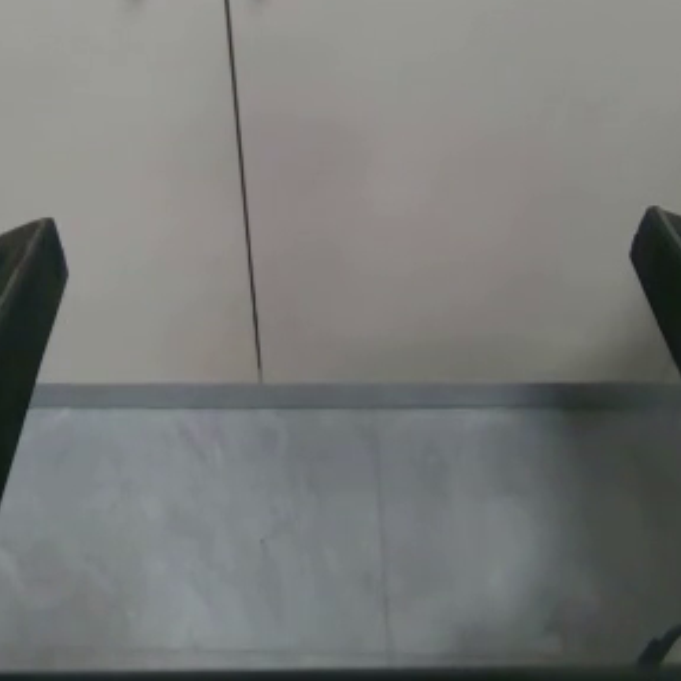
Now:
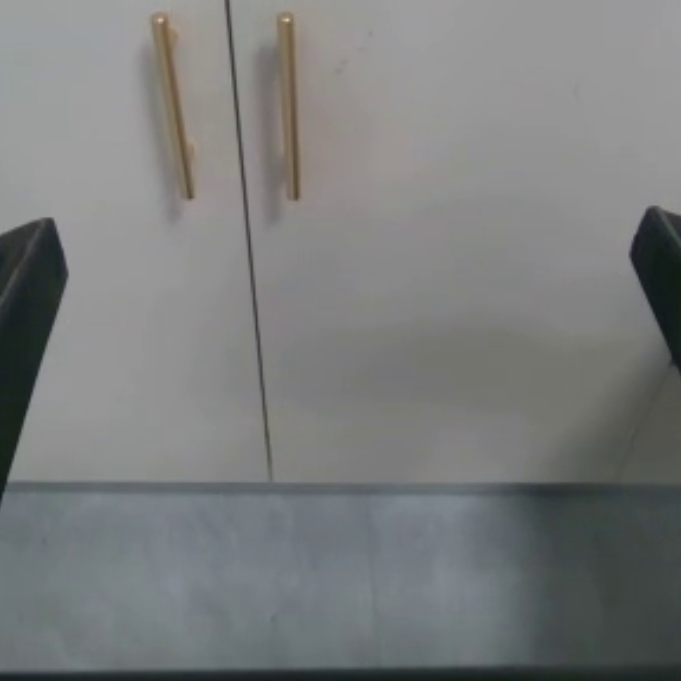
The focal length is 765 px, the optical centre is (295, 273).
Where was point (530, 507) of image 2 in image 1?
[558, 416]
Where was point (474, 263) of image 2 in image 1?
[506, 66]
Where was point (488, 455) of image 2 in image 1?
[515, 347]
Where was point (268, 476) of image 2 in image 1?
[258, 377]
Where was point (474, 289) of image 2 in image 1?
[505, 106]
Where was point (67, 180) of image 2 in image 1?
out of view
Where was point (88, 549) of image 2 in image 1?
[51, 467]
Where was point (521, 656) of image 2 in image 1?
[555, 581]
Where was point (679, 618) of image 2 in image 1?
out of view
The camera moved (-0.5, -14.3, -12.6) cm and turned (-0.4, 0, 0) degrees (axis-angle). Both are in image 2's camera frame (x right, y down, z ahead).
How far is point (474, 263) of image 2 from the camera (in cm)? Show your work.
Match in image 1: (506, 66)
Lens distortion: small
With the camera's turn undone = (506, 66) rotated by (0.4, 0, 0) degrees = (506, 60)
Disparity in y = 60 - 263 = -203 px
Pixels from centre = 60 - 273 = -213 px
Depth = (focal length * move down - pixels from centre * move ahead) / disparity = (765 * (-14.3) - (-213) * (-12.6)) / (-203) = (-10939.5 - 2683.8) / (-203) = -13623.3 / (-203) = 67.1 cm
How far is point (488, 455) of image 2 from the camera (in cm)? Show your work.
Match in image 1: (515, 347)
Lens distortion: small
With the camera's turn undone = (515, 347) rotated by (0.4, 0, 0) degrees = (515, 342)
Disparity in y = 342 - 455 = -113 px
Pixels from centre = 342 - 273 = 69 px
Depth = (focal length * move down - pixels from centre * move ahead) / disparity = (765 * (-14.3) - 69 * (-12.6)) / (-113) = (-10939.5 - (-869.4)) / (-113) = -10070.1 / (-113) = 89.1 cm
